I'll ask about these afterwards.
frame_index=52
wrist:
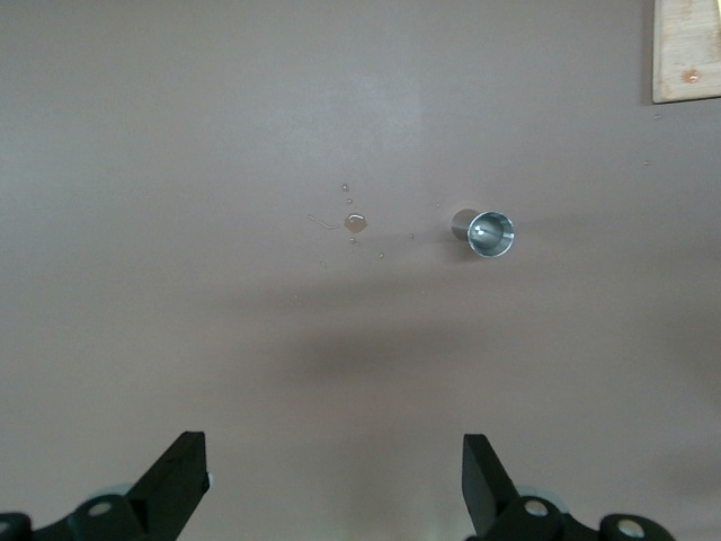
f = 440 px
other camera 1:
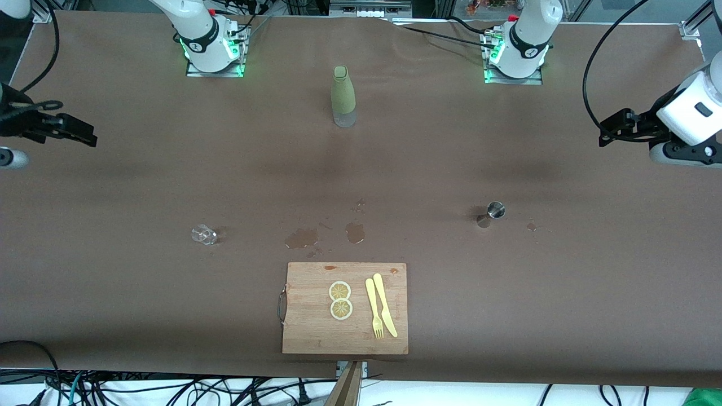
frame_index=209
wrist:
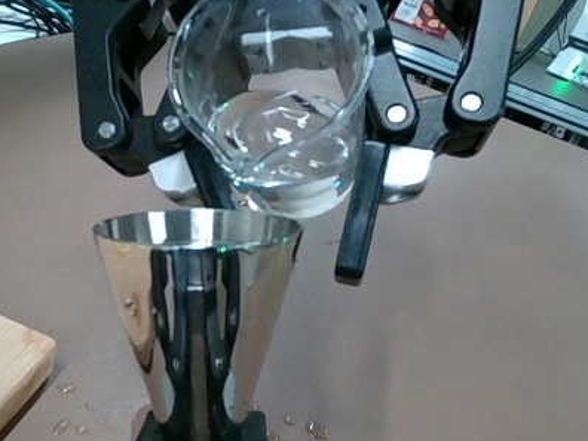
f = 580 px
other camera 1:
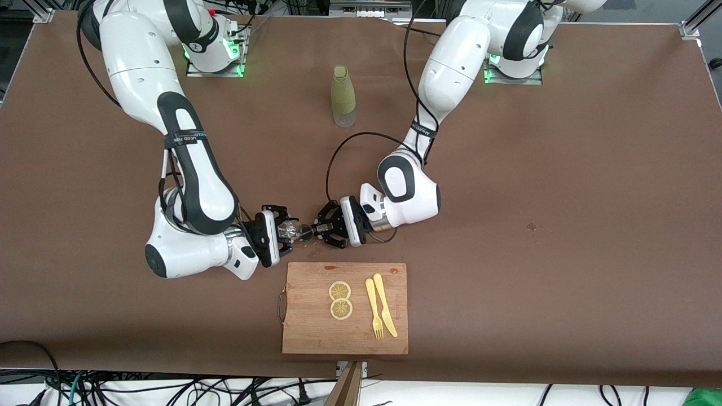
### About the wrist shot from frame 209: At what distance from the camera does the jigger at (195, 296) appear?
Approximately 4.1 inches

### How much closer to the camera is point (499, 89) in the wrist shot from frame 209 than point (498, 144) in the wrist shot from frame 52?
13.9 inches

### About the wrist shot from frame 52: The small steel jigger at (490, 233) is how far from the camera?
Approximately 18.9 inches

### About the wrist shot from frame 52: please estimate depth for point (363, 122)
Approximately 20.9 inches

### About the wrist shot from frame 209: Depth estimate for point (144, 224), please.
Approximately 5.1 inches

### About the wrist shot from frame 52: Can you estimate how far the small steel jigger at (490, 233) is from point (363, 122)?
Approximately 8.1 inches

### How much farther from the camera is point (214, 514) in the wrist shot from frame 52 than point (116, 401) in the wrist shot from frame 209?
16.1 inches

